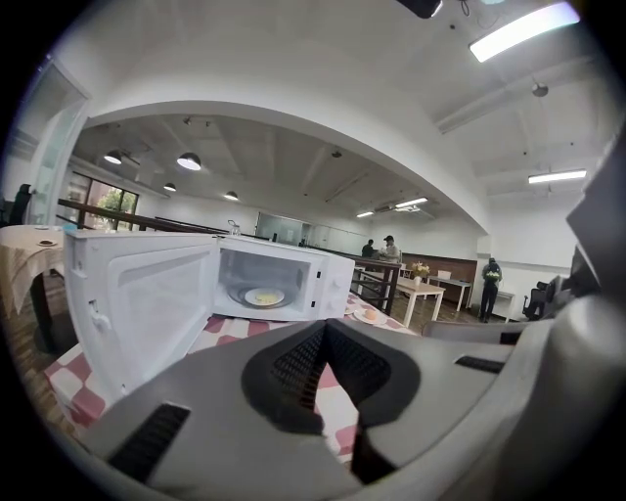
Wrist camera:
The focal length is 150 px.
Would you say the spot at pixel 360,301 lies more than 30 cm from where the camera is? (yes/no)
Yes

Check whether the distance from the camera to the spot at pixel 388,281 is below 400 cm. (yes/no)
Yes

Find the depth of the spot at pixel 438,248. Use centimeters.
405

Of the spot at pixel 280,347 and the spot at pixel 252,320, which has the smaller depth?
spot at pixel 280,347

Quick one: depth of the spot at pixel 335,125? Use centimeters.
120

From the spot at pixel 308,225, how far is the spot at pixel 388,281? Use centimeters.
377

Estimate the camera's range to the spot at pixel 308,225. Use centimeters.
502

